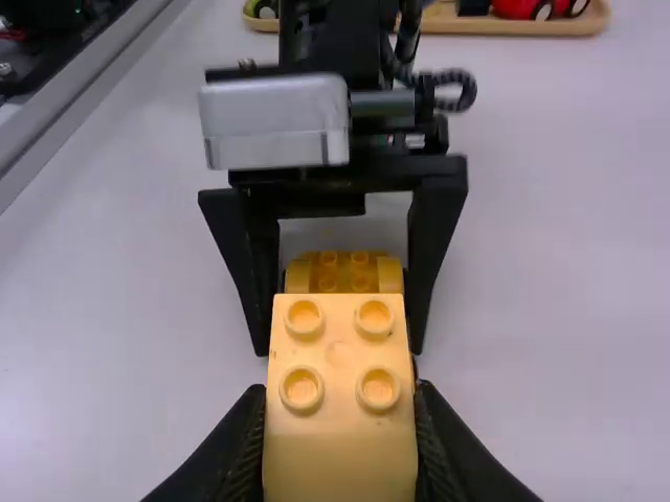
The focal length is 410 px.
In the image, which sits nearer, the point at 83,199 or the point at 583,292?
the point at 583,292

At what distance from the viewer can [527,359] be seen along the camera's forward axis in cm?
19.5

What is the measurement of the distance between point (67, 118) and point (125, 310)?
20.0cm

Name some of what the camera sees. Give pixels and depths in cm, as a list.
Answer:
- block (340,460): 8.4 cm

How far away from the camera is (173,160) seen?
303 millimetres

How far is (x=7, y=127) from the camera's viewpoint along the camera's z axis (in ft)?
0.896

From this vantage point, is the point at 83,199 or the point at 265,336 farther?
the point at 83,199

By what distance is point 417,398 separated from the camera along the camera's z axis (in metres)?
0.084

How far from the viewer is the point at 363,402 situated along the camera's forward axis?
0.280ft

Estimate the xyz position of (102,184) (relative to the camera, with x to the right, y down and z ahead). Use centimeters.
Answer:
(-16.6, -5.1, 28.9)

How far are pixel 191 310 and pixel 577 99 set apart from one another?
13.21 inches

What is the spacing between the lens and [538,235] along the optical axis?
243mm

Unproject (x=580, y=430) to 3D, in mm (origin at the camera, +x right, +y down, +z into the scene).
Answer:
(104, 75, 174)

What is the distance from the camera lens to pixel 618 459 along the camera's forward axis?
16.6 centimetres

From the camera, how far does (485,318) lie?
210 millimetres

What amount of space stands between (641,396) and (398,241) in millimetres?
138

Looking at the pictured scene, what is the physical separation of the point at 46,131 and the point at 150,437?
25.8cm

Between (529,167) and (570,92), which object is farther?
(570,92)
